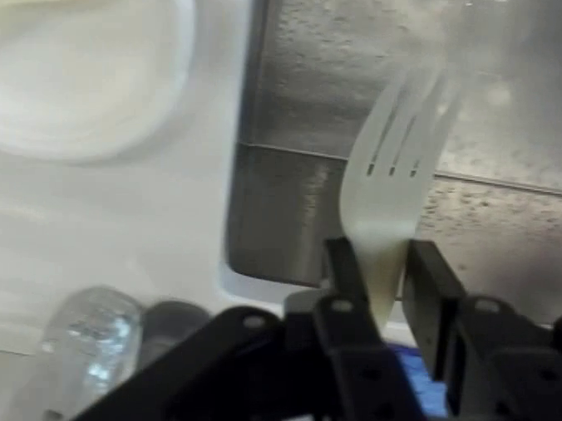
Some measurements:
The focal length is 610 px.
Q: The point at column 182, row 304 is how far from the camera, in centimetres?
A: Approx. 36.8 centimetres.
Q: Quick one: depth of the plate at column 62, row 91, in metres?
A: Approx. 0.279 metres.
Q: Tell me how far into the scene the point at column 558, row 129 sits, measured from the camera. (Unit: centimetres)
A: Approx. 46.5 centimetres.
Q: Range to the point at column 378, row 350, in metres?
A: Approx. 0.105 metres.
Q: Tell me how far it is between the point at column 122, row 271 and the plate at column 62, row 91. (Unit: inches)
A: Approx. 4.7 inches.
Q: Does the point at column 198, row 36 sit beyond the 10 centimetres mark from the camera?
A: Yes.
